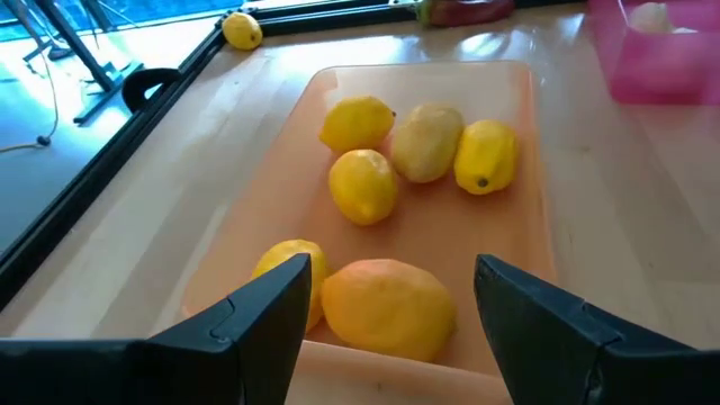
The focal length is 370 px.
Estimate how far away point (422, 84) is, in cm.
33.4
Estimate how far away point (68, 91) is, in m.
2.817
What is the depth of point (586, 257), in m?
0.239
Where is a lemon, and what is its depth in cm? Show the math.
Position in the image: (361, 179)
Opposite edges: (351, 150), (375, 222)
Span in pixels = √((375 − 351)² + (222 − 150)²) = 76 px
Physical span ≈ 5.7 cm
Distance from the camera = focal length × physical span / span in pixels = 370 × 5.7 / 76 = 27.8 cm
